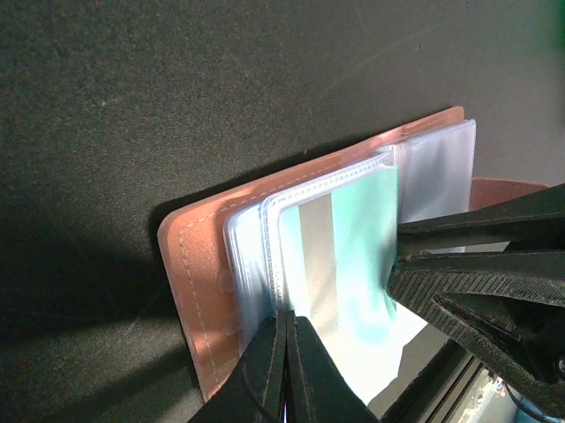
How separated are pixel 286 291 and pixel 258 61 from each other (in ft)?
0.19

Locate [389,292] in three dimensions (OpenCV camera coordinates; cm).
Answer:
(3.9, 2.8, 12.6)

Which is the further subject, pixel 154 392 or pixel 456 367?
pixel 456 367

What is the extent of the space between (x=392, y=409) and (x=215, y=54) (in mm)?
210

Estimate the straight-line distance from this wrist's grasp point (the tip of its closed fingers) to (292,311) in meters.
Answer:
0.008

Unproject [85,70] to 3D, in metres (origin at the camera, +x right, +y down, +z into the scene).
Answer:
(-0.034, -0.024, 0.058)

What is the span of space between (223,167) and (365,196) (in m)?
0.05

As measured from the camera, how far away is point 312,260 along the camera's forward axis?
0.10m

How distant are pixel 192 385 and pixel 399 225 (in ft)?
0.29

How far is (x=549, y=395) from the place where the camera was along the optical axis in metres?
0.12

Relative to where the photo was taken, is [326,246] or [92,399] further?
[326,246]

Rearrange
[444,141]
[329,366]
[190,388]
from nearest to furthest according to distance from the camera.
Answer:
1. [329,366]
2. [190,388]
3. [444,141]

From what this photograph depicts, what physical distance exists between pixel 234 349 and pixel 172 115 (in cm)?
6.1

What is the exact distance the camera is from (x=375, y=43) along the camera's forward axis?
4.43 inches

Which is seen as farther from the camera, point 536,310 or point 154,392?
point 536,310

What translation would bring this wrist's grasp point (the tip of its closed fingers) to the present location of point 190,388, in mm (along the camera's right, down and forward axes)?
(-25, 12, -8)

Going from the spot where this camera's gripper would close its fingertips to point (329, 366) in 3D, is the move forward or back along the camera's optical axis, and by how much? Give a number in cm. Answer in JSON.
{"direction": "back", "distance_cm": 3.1}

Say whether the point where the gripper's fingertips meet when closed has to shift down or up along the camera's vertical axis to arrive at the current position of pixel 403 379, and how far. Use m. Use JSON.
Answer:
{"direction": "down", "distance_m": 0.062}

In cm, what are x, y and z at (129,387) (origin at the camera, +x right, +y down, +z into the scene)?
(-3.4, 3.8, 7.6)

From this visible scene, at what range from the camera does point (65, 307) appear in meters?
0.06

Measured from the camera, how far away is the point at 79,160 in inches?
2.38

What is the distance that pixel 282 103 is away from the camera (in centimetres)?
9.0

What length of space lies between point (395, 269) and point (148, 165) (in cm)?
9.0

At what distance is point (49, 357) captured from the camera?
0.06m

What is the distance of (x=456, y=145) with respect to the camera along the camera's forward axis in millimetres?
155

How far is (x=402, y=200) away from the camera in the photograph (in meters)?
0.13

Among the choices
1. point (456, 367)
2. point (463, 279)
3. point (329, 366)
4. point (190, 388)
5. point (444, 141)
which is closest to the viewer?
point (329, 366)
